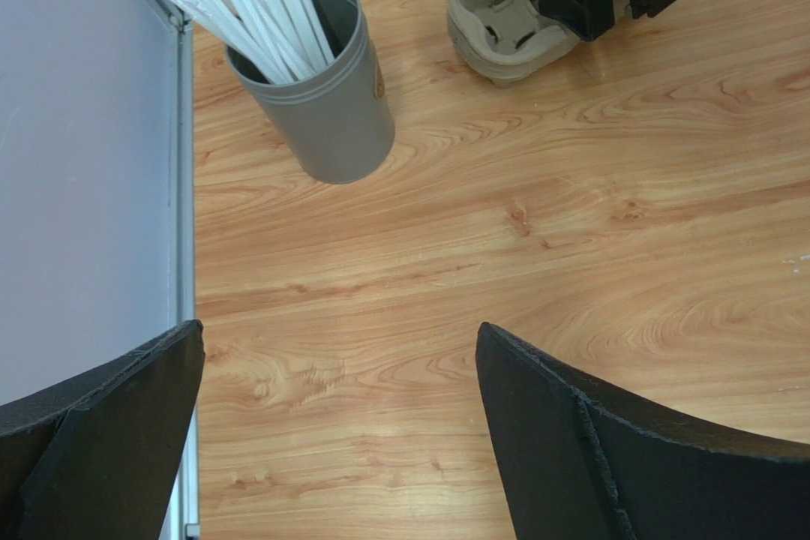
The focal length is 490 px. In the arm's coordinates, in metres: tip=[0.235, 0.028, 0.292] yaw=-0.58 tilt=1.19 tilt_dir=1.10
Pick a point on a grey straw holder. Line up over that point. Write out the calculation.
Grey straw holder: at (329, 115)
Going straight down, the gripper lands at: (431, 395)
Error right in the picture ≈ -0.058 m
Error up in the picture ≈ 0.207 m
Picture right, in the arm's axes = (cos(yaw), sin(yaw)) = (cos(-0.58), sin(-0.58)) = (0.836, -0.548)
Picture up, in the arm's axes = (-sin(yaw), cos(yaw)) = (0.548, 0.836)
Move = error right * picture right + error up * picture up = -0.058 * (0.836, -0.548) + 0.207 * (0.548, 0.836) = (0.065, 0.205) m
New position = tip + move = (0.235, 0.028) + (0.065, 0.205) = (0.300, 0.233) m
Length of the move = sqrt(0.065^2 + 0.205^2) = 0.215 m
Lined up before the move (within 0.02 m)? 0.215 >= 0.02, so no
